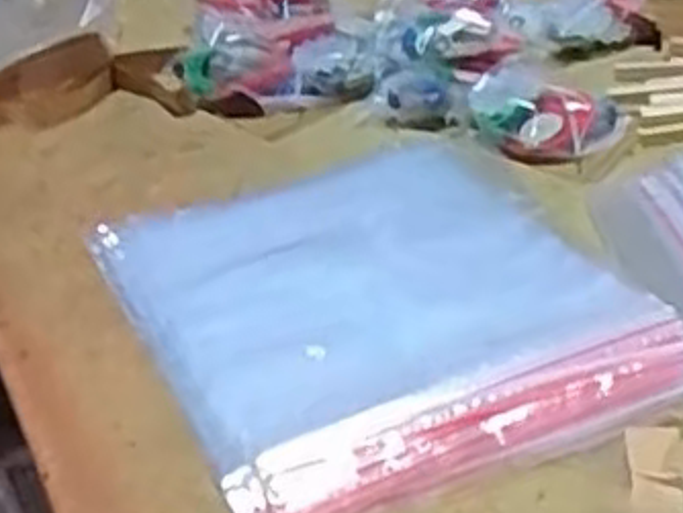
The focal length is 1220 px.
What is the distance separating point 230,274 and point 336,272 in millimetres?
50

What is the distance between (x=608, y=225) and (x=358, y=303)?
0.12 metres

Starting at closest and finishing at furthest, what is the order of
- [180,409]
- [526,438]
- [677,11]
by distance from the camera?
[526,438] < [180,409] < [677,11]

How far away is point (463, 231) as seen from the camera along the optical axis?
0.59 m

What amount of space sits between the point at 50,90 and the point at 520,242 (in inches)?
14.61

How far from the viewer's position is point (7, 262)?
62.7cm

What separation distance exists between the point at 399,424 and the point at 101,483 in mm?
113

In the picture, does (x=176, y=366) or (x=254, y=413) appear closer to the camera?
(x=254, y=413)

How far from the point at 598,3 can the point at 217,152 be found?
0.27 metres

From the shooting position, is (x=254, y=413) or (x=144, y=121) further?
(x=144, y=121)

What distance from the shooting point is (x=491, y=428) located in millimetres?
440

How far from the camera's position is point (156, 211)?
0.66 m

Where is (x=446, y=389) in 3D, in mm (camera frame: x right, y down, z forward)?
(40, 50, 457)

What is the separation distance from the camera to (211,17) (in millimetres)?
857

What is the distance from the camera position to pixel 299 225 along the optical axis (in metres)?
0.61

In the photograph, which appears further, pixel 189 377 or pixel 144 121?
pixel 144 121

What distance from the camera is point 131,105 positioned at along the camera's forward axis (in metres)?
0.79

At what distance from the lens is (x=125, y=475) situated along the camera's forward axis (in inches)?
18.14

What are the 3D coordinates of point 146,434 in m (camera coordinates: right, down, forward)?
(-0.075, 0.069, 0.483)

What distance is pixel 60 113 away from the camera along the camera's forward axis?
796 mm

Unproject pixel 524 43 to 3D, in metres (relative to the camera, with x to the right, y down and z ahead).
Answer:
(0.117, -0.136, 0.767)

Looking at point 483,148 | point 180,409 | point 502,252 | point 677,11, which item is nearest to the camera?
point 180,409

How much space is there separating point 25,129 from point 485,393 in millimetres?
443
